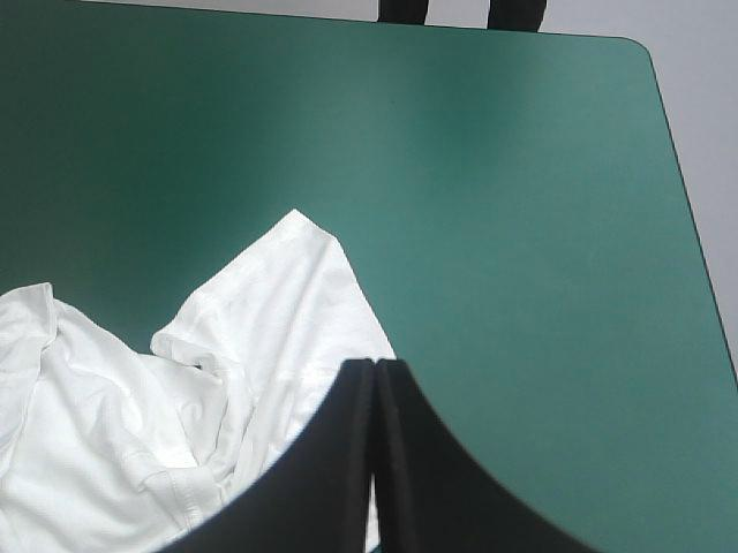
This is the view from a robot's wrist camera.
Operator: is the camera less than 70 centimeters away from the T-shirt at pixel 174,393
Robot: yes
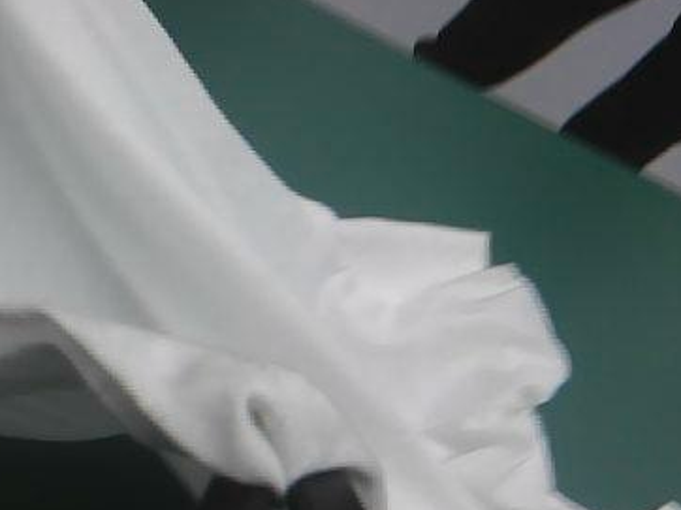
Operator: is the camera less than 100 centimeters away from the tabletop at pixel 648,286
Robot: yes
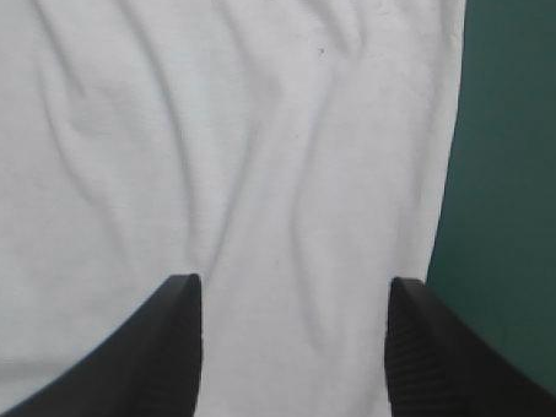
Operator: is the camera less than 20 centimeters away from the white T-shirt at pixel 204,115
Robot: no
